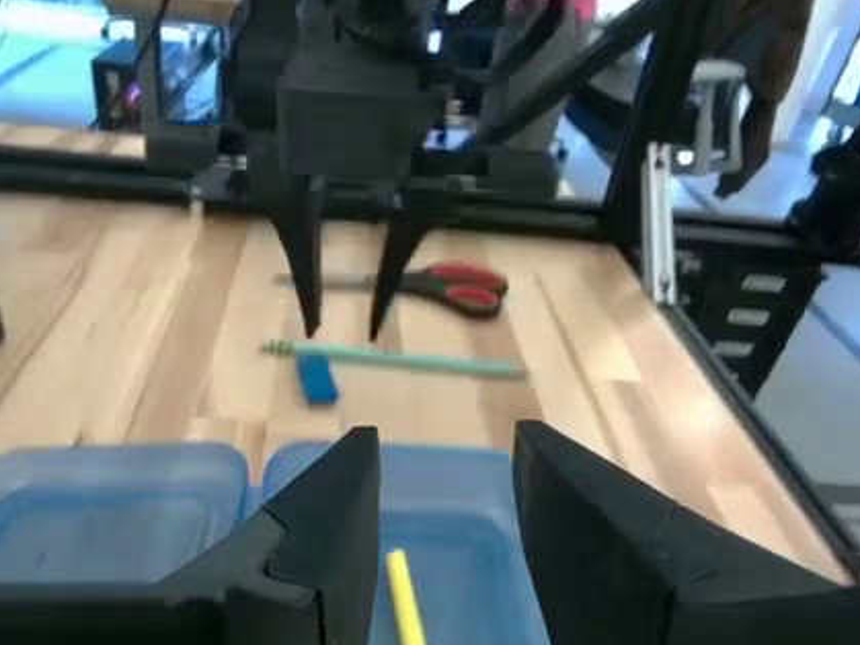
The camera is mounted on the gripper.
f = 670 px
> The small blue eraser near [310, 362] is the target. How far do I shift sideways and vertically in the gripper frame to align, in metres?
0.061 metres left, then 0.114 metres down.
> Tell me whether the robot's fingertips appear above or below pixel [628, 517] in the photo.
Above.
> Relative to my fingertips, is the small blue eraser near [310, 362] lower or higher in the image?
Higher.
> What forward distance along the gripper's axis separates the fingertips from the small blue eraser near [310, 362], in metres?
Approx. 0.319 metres.
